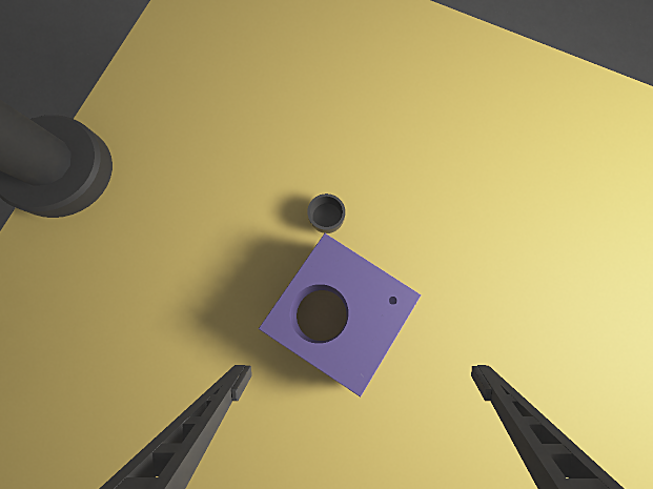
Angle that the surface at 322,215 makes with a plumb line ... 90°
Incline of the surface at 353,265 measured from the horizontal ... 0°
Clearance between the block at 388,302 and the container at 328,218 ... 0.4 inches
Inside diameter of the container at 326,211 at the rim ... 1.1 inches
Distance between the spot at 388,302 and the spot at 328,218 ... 4.0 inches
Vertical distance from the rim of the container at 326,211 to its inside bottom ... 0.6 inches
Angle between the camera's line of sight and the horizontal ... 77°
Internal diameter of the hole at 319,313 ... 1.7 inches
